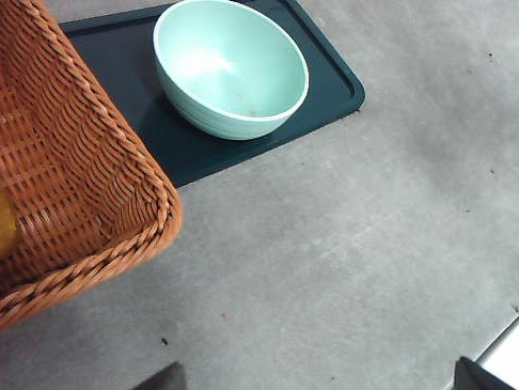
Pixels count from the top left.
Which way should I jog the tool to line it up with the brown woven wicker basket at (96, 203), left or right?
Left.
Looking at the gripper, is the round teal-green ceramic bowl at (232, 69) off to its left or its right?
Left.
How far does the TCP still need to travel forward to reach the level of the dark rectangular tray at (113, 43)? No need to be exact. Don't use digits.
Thirty-four centimetres.
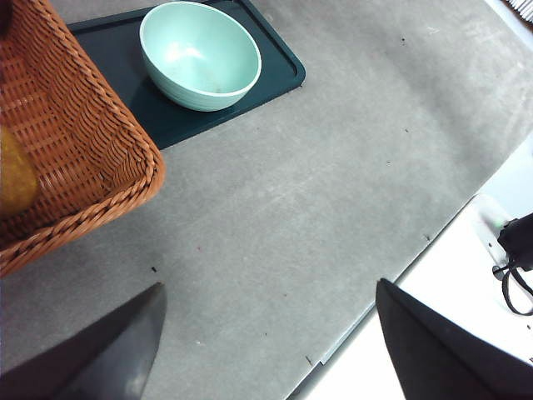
Which way should I jog the tool to line it up with the wicker basket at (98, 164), left or right?
Left.
Looking at the gripper, is the round teal-green ceramic bowl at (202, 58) off to its left or its right?
Left.
How far does the TCP still need to travel forward to reach the level of the round teal-green ceramic bowl? No need to be exact. Don't use digits.
Thirty-six centimetres.
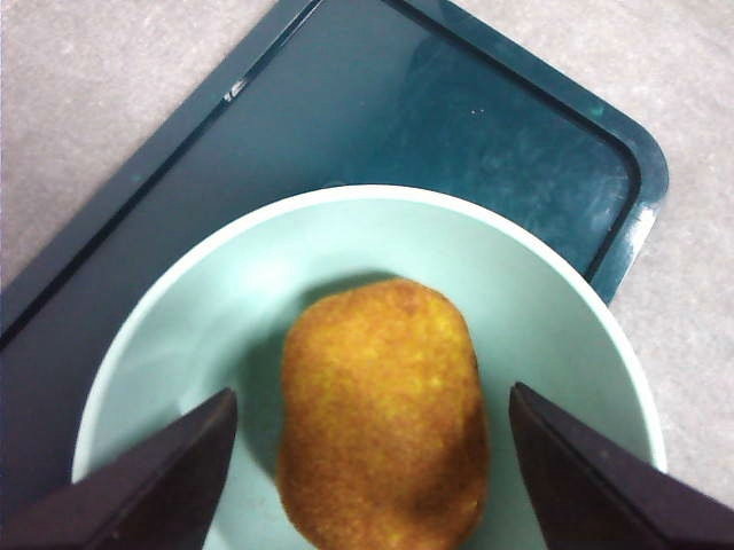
Which way should I jog the tool to line it up with the teal bowl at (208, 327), left or right?
Left.
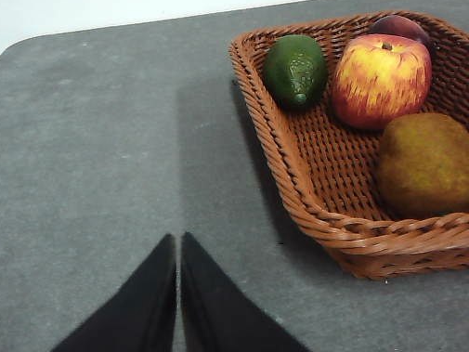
Which way should I jog the tool to line it up with the green fruit at (294, 70), left or right?
Right.
